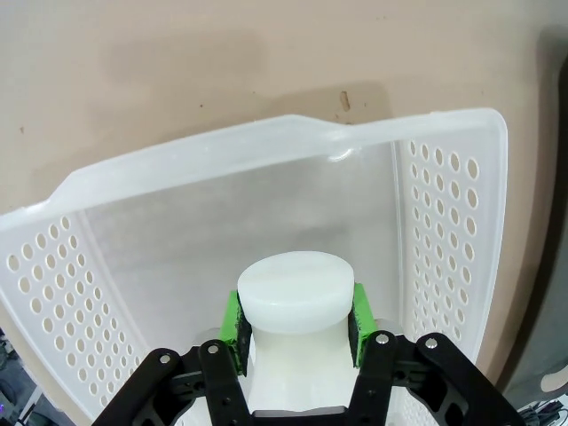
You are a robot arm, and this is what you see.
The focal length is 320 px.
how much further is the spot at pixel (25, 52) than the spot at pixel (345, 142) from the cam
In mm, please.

About 40 millimeters.

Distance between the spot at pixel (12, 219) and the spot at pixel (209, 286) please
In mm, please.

About 120 millimeters.

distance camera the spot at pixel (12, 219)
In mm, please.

About 89 millimeters.

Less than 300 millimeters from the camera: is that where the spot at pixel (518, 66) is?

Yes.

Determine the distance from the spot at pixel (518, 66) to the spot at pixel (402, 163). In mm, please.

About 106 millimeters.

